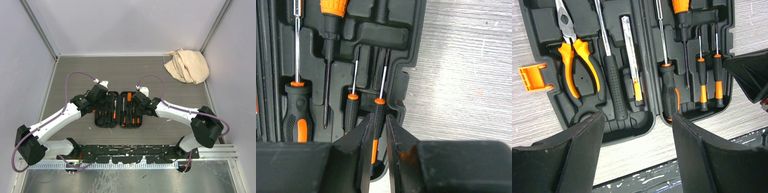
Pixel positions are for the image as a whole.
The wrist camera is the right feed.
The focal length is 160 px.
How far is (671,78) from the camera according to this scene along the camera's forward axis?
252 millimetres

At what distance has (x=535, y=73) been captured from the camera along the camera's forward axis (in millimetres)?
229

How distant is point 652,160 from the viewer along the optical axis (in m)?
0.323

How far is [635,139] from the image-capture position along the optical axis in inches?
11.85

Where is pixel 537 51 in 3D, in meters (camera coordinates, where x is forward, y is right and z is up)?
(0.198, -0.130, 0.058)

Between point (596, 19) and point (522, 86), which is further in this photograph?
point (522, 86)

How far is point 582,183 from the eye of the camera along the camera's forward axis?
3.67 inches

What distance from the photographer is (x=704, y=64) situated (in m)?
0.264

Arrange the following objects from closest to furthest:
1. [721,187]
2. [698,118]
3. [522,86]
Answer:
1. [721,187]
2. [522,86]
3. [698,118]

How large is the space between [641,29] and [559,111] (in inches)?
6.48

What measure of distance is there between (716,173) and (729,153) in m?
0.015

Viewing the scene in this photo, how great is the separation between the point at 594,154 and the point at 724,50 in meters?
0.258

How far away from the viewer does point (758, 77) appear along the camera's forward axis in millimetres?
200

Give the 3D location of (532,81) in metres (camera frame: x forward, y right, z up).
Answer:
(0.231, -0.161, 0.023)

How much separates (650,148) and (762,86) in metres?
0.212

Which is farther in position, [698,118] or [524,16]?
[698,118]

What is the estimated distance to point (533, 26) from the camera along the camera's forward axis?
19.2 cm

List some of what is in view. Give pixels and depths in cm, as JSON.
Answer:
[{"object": "tool case", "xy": [628, 134], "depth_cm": 26.8}]
